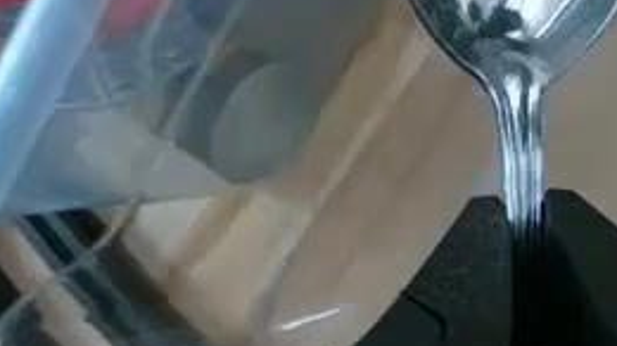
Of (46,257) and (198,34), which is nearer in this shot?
(198,34)

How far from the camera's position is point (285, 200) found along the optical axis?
1.020 ft

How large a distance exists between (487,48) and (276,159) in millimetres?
208

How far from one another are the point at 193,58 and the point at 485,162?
0.345ft

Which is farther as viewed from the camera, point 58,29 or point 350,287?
point 350,287

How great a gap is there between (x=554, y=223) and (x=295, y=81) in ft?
0.693

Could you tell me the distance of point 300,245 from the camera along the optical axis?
1.006 ft

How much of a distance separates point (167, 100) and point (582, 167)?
0.138 m

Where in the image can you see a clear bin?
[34, 62]

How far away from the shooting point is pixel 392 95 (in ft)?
0.944

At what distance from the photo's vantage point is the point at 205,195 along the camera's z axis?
0.295 m

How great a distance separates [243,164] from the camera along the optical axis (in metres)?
0.297

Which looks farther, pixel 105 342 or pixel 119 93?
pixel 105 342

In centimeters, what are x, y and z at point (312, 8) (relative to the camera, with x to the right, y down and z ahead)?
(0.2, -6.1, 28.2)

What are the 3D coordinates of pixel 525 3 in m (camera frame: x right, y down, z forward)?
(0.030, -0.024, 0.103)

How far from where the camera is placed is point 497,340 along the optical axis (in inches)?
2.61

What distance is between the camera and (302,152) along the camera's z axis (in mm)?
308

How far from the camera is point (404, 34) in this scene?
28.6 cm
